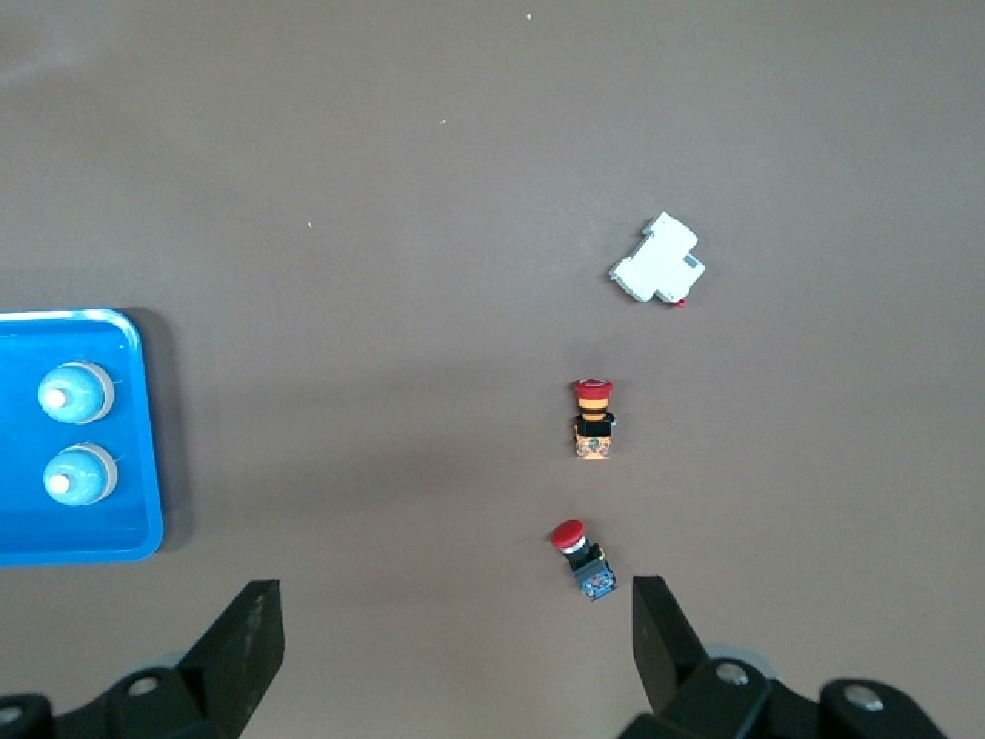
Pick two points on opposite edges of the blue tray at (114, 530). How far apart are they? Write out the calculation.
Physical size ≈ 26.7 cm
Edge pixels: (73, 311), (82, 562)
Size in the image = sqrt((82 - 73)^2 + (562 - 311)^2) = 251 px
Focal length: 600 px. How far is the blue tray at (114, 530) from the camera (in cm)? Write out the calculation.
Distance = focal length * physical size / size in the image = 600 * 26.7 / 251 = 63.8 cm
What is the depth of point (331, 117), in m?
0.583
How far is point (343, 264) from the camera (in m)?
0.602
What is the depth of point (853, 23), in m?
0.563
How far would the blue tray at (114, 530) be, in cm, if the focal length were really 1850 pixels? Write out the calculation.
Distance = focal length * physical size / size in the image = 1850 * 26.7 / 251 = 196.8 cm
